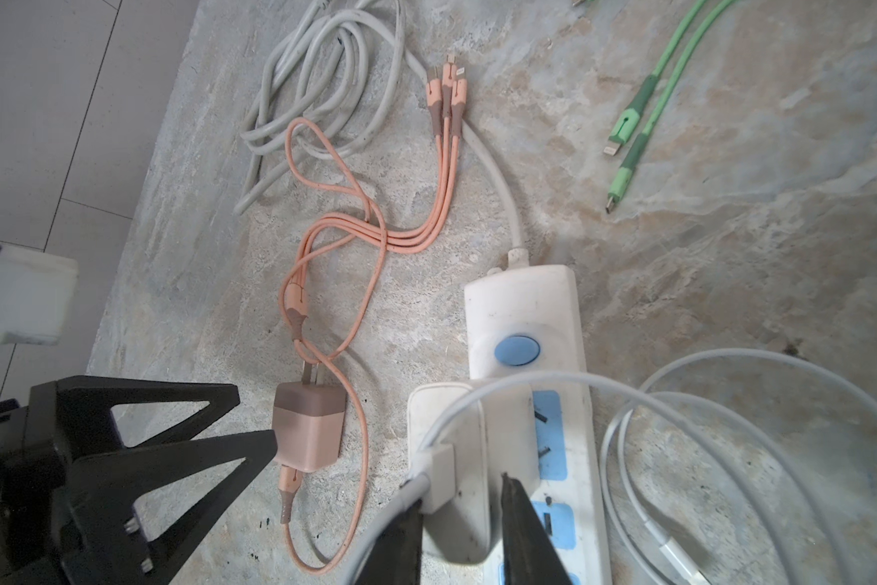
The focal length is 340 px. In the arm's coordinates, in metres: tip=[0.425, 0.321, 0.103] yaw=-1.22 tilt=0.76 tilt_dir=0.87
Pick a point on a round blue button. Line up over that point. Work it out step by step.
Round blue button: at (518, 350)
Going straight down, the gripper lands at: (459, 501)
Gap right in the image: about 0.004 m
Gap up in the image: about 0.042 m
Image right, in the arm's axes = (cos(yaw), sin(yaw)) = (cos(-1.22), sin(-1.22)) = (0.344, -0.939)
Image up, in the arm's axes = (-sin(yaw), cos(yaw)) = (0.939, 0.344)
Move = gap right * image right + gap up * image up = 0.004 * (0.344, -0.939) + 0.042 * (0.939, 0.344) = (0.041, 0.011) m
Goal = tip + move = (0.425, 0.321) + (0.041, 0.011) = (0.466, 0.332) m
Distance to move = sqrt(0.041^2 + 0.011^2) = 0.042 m
Lined up before the move (within 0.02 m)? 0.042 >= 0.02, so no
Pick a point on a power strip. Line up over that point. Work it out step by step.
Power strip: at (522, 302)
Going straight down, the gripper lands at: (459, 501)
Gap right in the image: about 0.006 m
Gap up in the image: about 0.062 m
Image right, in the arm's axes = (cos(yaw), sin(yaw)) = (cos(-1.22), sin(-1.22)) = (0.344, -0.939)
Image up, in the arm's axes = (-sin(yaw), cos(yaw)) = (0.939, 0.344)
Move = gap right * image right + gap up * image up = 0.006 * (0.344, -0.939) + 0.062 * (0.939, 0.344) = (0.060, 0.016) m
Goal = tip + move = (0.425, 0.321) + (0.060, 0.016) = (0.485, 0.337) m
Distance to move = sqrt(0.060^2 + 0.016^2) = 0.062 m
Lined up before the move (within 0.02 m)? 0.062 >= 0.02, so no
